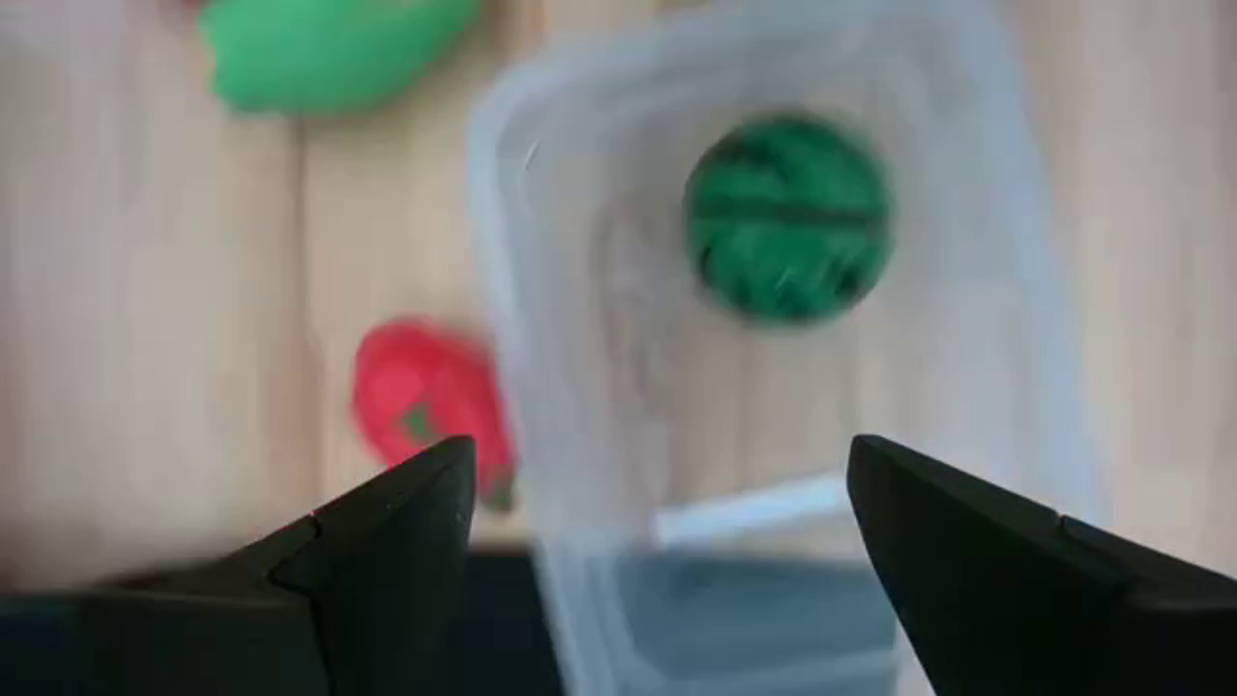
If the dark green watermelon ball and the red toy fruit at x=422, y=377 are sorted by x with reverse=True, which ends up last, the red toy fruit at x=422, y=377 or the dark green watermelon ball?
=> The red toy fruit.
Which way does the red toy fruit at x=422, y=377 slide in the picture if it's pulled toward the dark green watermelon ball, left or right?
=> Right.
